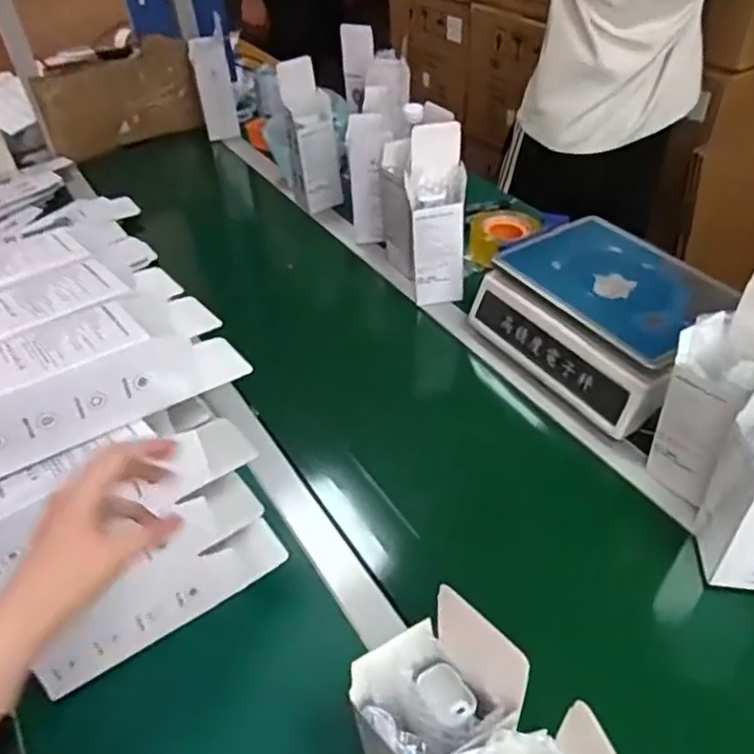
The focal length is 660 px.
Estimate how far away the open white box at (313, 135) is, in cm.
119.4
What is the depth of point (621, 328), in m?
0.816
